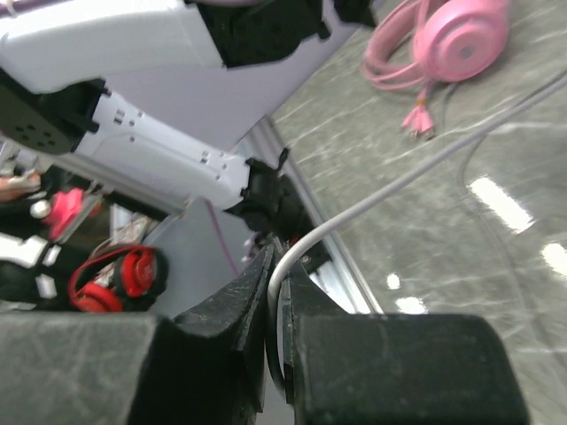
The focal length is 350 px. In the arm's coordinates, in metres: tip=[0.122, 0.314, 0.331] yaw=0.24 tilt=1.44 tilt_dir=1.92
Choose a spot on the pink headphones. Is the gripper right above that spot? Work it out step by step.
Pink headphones: pixel (455, 43)
Going straight down, the gripper lands at: (476, 347)
Offset right in the picture ≈ 0.082 m (measured parallel to the ground, though from here the point appears left of the landing spot)
Offset up in the picture ≈ 0.344 m
Picture right, in the arm's axes = (cos(yaw), sin(yaw)) = (cos(0.24), sin(0.24)) = (0.971, 0.238)
Picture up, in the arm's axes = (-sin(yaw), cos(yaw)) = (-0.238, 0.971)
Move = offset right · picture right + offset up · picture up = 0.082 · (0.971, 0.238) + 0.344 · (-0.238, 0.971) = (-0.002, 0.354) m
Goal = tip + move = (0.122, 0.314) + (-0.002, 0.354) = (0.120, 0.668) m
Length of the move = √((-0.002)² + 0.354²) = 0.354 m
Lined up (within 0.02 m)? 0.354 ≥ 0.02, so no
